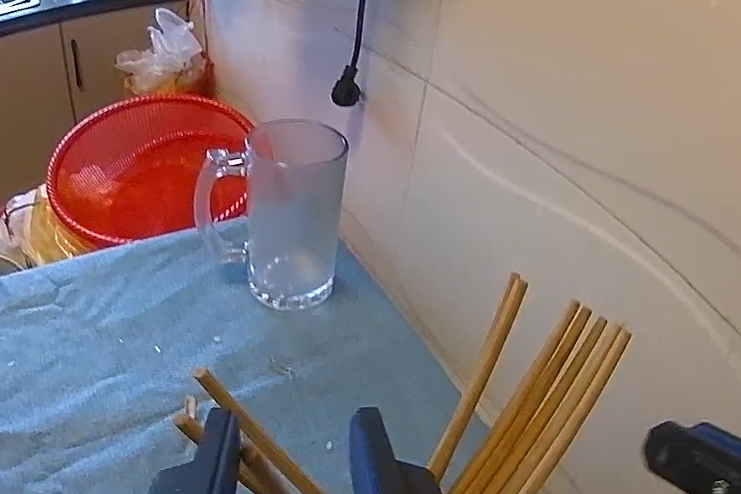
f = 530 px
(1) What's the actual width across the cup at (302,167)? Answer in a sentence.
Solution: From the image, the width of the cup at (302,167) is estimated at 12.0 cm.
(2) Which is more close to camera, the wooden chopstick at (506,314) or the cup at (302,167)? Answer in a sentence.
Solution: Looking at the wooden chopstick at (506,314) and the cup at (302,167), the camera sits closer to the wooden chopstick.
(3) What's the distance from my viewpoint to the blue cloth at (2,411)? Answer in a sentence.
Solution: The range from the camera to the blue cloth at (2,411) is 36.6 cm.
